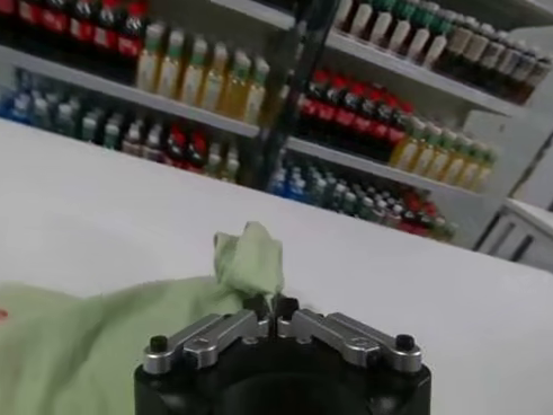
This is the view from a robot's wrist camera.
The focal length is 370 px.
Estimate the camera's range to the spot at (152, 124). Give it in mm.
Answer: Approx. 1384 millimeters
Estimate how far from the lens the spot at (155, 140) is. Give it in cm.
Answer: Approx. 126.4 centimeters
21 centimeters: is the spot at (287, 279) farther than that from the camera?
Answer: Yes
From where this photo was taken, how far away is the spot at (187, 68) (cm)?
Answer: Approx. 119.0 centimeters
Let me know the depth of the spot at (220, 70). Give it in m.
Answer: Approx. 1.210 meters
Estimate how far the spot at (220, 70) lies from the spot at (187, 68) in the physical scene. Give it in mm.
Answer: Approx. 107 millimeters
